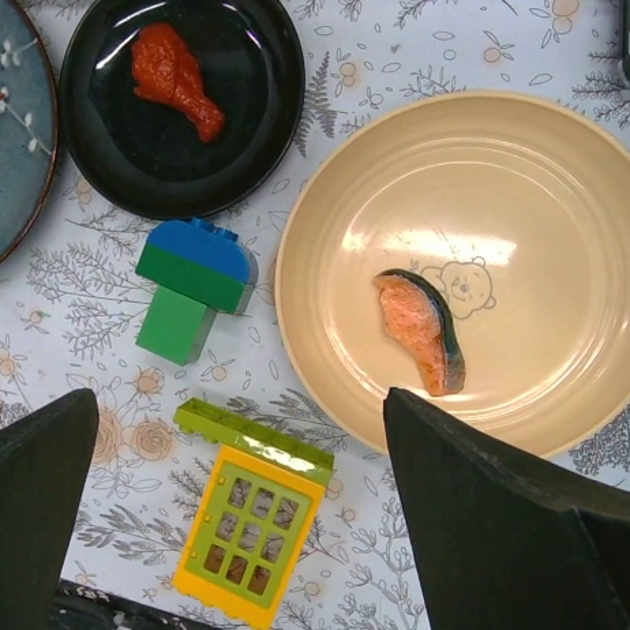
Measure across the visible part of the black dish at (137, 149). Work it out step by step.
Physical size ≈ 14.5 cm
Edges: (60, 109), (300, 109)
Size in the image = 300 - 60 = 240 px
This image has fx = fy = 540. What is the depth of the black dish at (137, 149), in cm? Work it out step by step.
Depth = focal length * physical size / size in the image = 540 * 14.5 / 240 = 32.6 cm
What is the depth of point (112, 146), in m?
0.329
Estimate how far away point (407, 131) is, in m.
0.286
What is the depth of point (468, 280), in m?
0.300
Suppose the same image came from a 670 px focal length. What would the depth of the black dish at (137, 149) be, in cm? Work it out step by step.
Depth = focal length * physical size / size in the image = 670 * 14.5 / 240 = 40.5 cm
